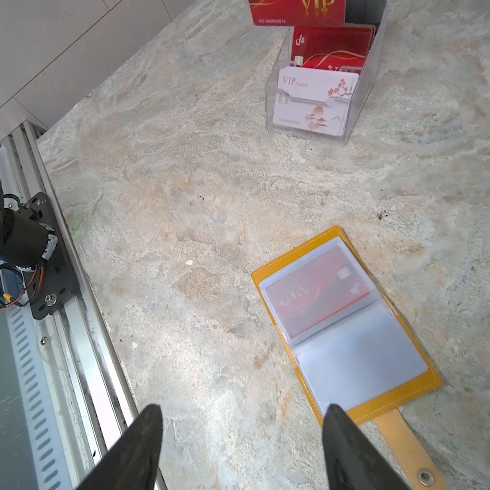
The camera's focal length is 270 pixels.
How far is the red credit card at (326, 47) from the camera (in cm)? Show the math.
Real size ≈ 8.6 cm
Endpoints: (292, 47), (370, 47)
Size in pixels = 370 - 292 = 78 px
Distance from the camera = focal length × real size / size in pixels = 270 × 8.6 / 78 = 29.8 cm
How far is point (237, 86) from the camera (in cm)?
40.9
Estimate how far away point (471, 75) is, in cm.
30.3
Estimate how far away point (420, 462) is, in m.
0.205
